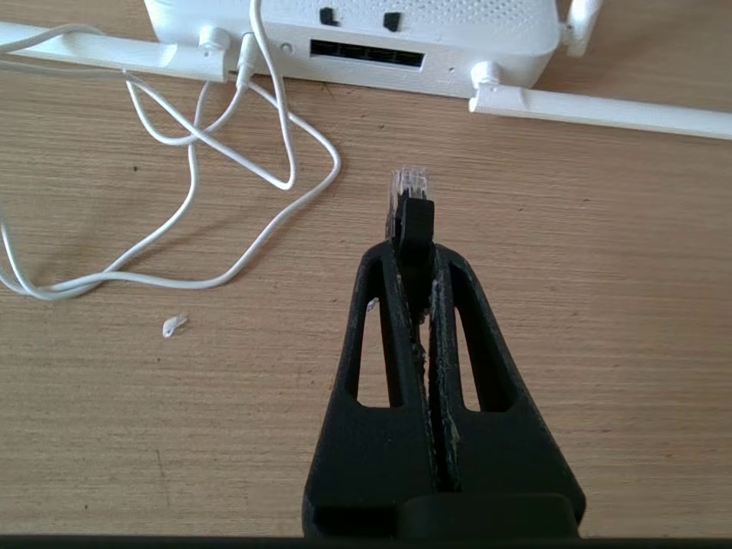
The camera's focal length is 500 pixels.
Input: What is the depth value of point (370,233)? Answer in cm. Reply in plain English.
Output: The camera depth at point (370,233) is 23.8 cm.
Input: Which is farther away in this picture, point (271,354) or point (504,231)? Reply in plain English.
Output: Comparing point (504,231) and point (271,354), the more distant object is point (504,231).
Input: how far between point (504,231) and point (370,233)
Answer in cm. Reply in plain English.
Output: The distance from point (504,231) to point (370,233) is 6.6 cm.
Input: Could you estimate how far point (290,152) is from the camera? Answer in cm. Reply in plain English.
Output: Measured from the camera, point (290,152) is 24.6 cm away.
